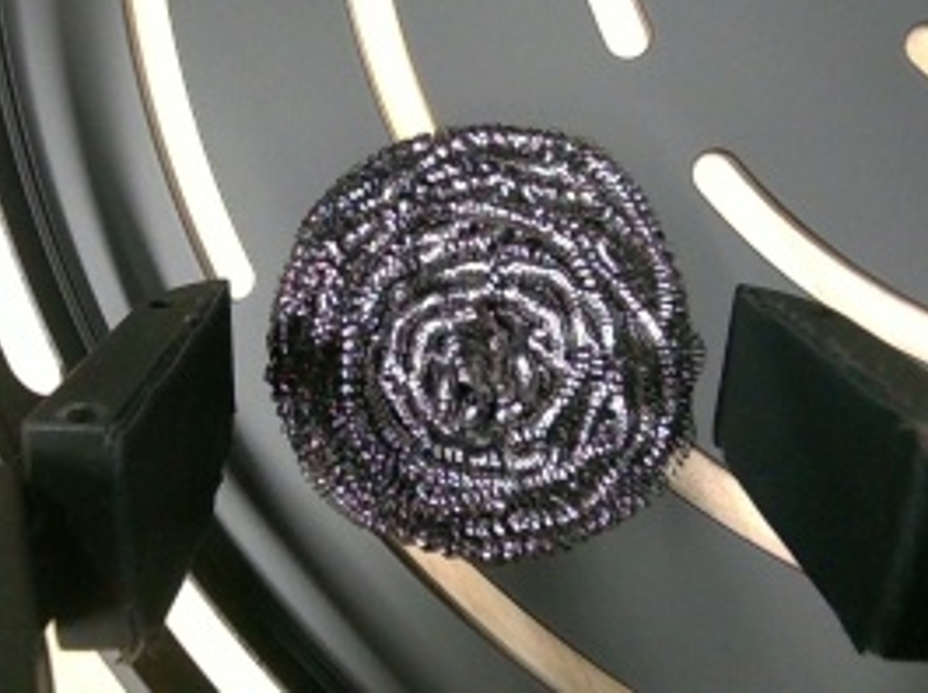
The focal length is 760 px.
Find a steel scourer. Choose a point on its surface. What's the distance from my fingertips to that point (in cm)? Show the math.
Where the fingertips would meet: pixel (461, 317), depth ≈ 11.2 cm
Steel scourer: pixel (478, 365), depth ≈ 9.5 cm
Forward = object depth - fingertip depth = 9.5 - 11.2 = -1.7 cm
Right of the fingertips ≈ 0.1 cm
Down from the fingertips ≈ 0.5 cm
Total distance = sqrt(forward^2 + right^2 + down^2) = sqrt((-1.7)^2 + 0.1^2 + 0.5^2) = 1.8 cm
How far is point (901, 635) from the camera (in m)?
0.067
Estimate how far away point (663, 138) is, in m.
0.132
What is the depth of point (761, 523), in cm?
13.0
